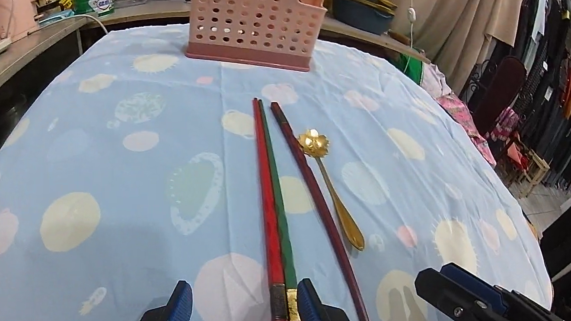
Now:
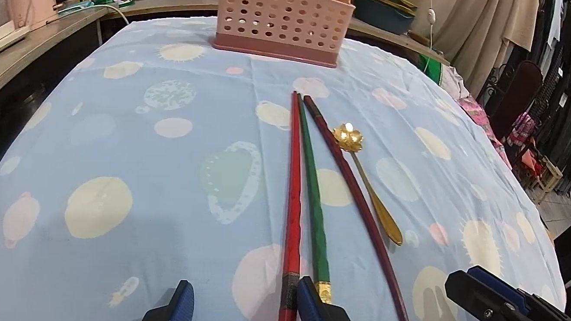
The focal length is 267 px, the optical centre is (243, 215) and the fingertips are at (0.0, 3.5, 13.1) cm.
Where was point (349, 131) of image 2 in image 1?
[314, 136]
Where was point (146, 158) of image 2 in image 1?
[115, 173]
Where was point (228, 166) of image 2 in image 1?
[191, 177]
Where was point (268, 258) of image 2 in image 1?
[226, 266]
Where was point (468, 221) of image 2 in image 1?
[441, 222]
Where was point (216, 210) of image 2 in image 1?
[178, 221]
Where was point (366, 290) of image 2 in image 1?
[327, 296]
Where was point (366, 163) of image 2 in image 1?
[331, 168]
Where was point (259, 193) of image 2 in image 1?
[219, 203]
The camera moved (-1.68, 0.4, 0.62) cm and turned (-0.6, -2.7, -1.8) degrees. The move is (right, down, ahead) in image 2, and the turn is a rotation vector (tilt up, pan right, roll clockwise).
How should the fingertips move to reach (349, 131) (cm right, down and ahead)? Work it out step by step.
Match in image 1: (314, 136)
Lens distortion: too large to triangulate
Depth by eye ≈ 20.7 cm
Right of the camera ≈ 9.1 cm
Down from the camera ≈ -7.2 cm
Offset = (right, down, depth) - fingertips = (9.1, -7.2, 20.7) - (0.0, 3.5, 13.1) = (9.1, -10.7, 7.6) cm
Between the fingers? no
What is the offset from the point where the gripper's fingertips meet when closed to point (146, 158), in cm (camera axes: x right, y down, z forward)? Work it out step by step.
Match in image 1: (115, 173)
Lens distortion: too large to triangulate
Depth by eye ≈ 17.5 cm
Right of the camera ≈ -6.7 cm
Down from the camera ≈ -4.0 cm
Offset = (right, down, depth) - fingertips = (-6.7, -4.0, 17.5) - (0.0, 3.5, 13.1) = (-6.7, -7.5, 4.4) cm
Between the fingers? no
